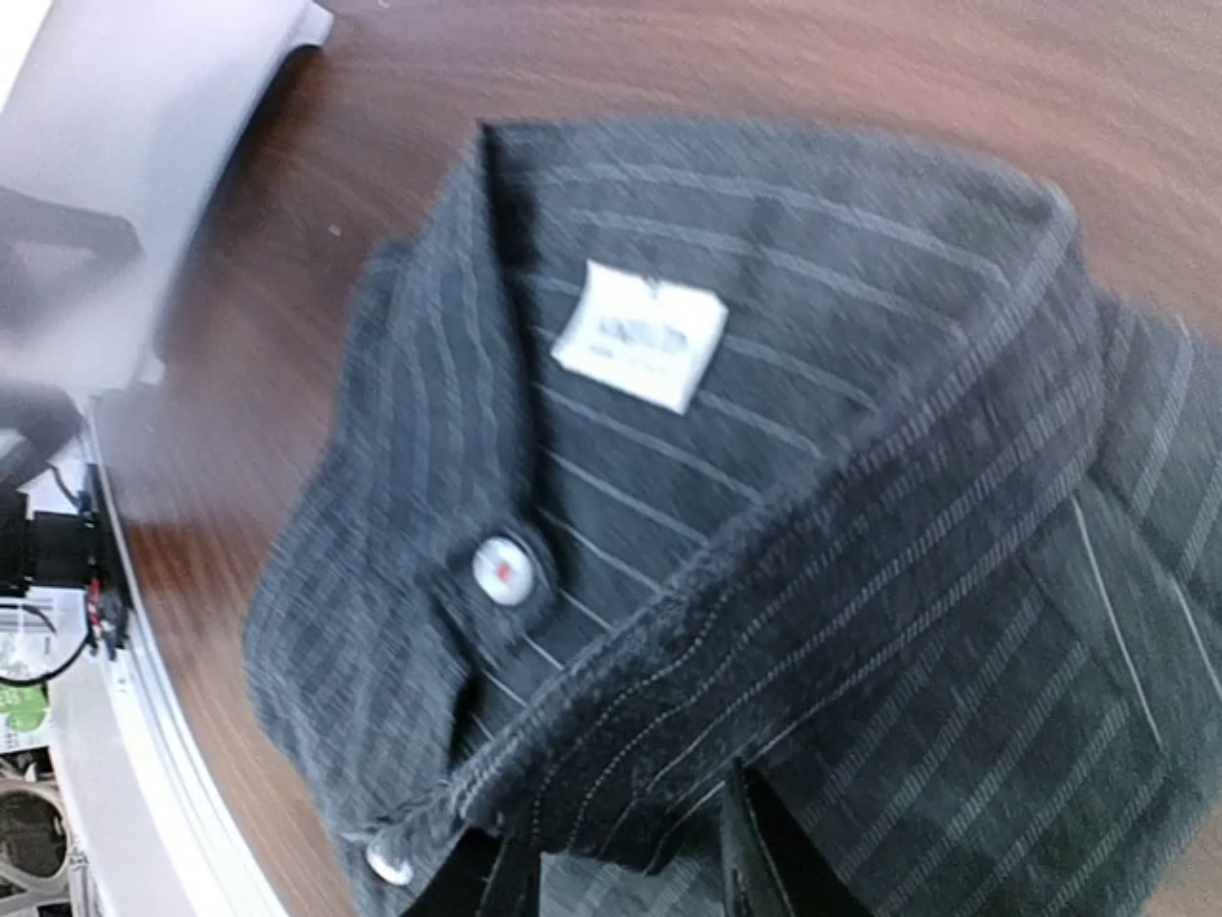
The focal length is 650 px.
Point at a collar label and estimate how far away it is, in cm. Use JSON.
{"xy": [640, 339], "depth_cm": 12.3}
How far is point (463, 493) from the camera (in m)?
0.135
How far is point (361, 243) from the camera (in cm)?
24.3
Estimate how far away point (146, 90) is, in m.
0.253
